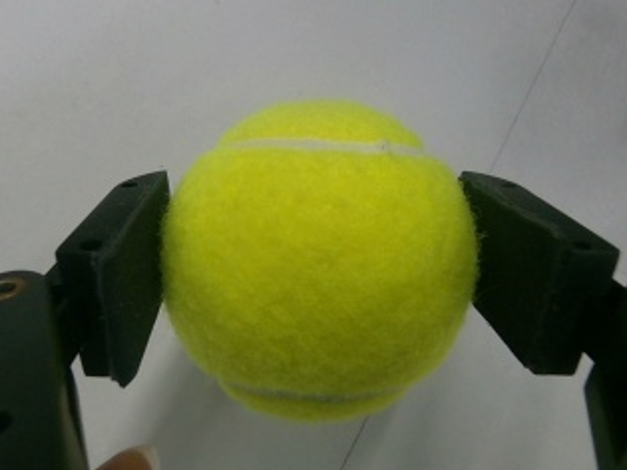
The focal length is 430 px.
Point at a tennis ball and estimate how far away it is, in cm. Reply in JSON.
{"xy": [321, 263], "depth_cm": 6.0}
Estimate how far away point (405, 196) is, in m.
0.06
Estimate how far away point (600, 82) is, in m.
0.20
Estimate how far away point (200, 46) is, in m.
0.18
